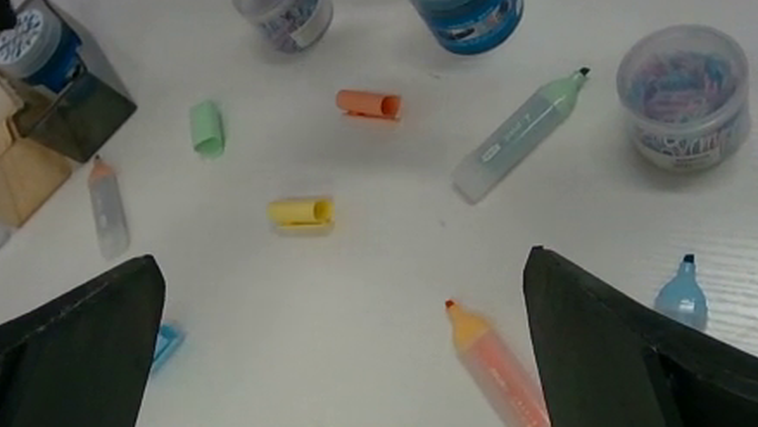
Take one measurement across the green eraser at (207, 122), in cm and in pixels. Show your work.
Physical size ≈ 4.3 cm
Edge pixels: (207, 101), (207, 156)
Size in pixels = 156 - 101 = 55 px
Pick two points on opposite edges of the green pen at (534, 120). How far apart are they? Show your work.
Physical size ≈ 10.4 cm
Edge pixels: (460, 190), (587, 71)
Size in pixels = sqrt((587 - 460)^2 + (190 - 71)^2) = 174 px
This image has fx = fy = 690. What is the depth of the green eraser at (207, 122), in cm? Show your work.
Distance = focal length * physical size / size in pixels = 690 * 4.3 / 55 = 53.9 cm
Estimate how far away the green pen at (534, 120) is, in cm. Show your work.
Distance = focal length * physical size / size in pixels = 690 * 10.4 / 174 = 41.2 cm
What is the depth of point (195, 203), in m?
0.519
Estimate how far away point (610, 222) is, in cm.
36.7
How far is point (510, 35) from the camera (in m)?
0.446
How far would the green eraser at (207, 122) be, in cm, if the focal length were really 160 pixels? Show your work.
Distance = focal length * physical size / size in pixels = 160 * 4.3 / 55 = 12.5 cm
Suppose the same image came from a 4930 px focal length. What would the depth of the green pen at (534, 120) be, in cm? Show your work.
Distance = focal length * physical size / size in pixels = 4930 * 10.4 / 174 = 294.7 cm
